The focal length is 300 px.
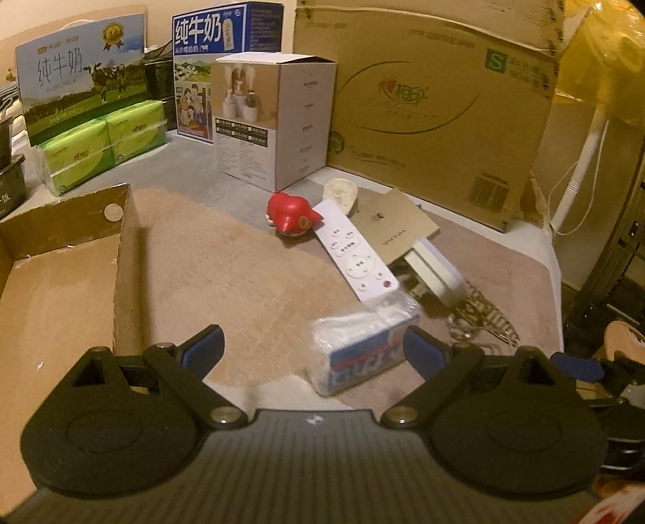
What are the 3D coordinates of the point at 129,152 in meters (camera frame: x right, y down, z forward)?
(-0.351, -0.196, 0.469)

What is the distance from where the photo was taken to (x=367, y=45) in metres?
0.344

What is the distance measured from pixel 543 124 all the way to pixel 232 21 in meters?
0.483

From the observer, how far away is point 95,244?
291 millimetres

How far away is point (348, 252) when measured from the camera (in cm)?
30.3

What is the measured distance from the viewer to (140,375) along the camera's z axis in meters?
0.080

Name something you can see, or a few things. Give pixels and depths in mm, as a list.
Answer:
- blue-and-white plastic-wrapped rectangular pack (361, 349): 185 mm

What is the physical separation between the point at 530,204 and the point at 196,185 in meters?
0.605

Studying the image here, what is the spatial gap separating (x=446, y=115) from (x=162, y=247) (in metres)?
0.392

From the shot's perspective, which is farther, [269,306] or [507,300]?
[507,300]

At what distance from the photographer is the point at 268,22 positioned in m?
0.385

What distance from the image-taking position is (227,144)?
411 mm

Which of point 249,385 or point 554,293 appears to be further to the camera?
point 554,293

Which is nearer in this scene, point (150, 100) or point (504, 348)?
point (504, 348)

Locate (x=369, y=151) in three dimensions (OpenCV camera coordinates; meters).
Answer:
(0.085, -0.161, 0.442)

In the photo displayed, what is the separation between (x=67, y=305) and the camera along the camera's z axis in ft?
0.733

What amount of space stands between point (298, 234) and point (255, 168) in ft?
0.458

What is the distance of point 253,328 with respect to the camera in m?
0.242
